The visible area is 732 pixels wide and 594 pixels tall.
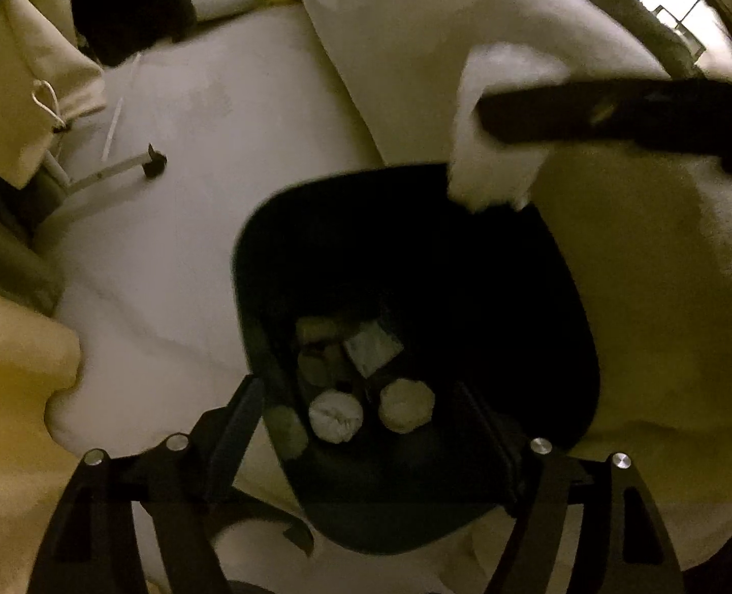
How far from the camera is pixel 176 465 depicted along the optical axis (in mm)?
59

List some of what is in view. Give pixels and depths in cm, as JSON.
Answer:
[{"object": "black bin", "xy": [577, 319], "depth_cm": 18.5}, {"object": "white tissue wad", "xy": [335, 416], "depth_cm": 35.7}]

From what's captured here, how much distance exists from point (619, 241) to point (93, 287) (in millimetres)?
651

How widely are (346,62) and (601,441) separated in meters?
0.642

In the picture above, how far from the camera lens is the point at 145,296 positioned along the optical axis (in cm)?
39.1

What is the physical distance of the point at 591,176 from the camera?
0.152 meters

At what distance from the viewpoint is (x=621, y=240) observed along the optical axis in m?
0.143

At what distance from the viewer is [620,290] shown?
0.150 meters

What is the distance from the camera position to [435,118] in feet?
0.932

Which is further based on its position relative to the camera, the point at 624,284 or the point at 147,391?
the point at 147,391

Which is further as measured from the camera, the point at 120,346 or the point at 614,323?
the point at 120,346

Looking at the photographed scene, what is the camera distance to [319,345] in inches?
15.37

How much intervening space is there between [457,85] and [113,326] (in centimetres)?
55.4

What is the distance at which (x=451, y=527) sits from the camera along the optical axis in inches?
5.40

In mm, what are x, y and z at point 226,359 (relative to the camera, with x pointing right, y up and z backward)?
(-192, -87, -394)

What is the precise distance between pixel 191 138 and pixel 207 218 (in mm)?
213

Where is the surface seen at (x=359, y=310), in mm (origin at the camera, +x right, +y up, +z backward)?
(-9, -18, -408)

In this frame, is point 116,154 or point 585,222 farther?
point 116,154
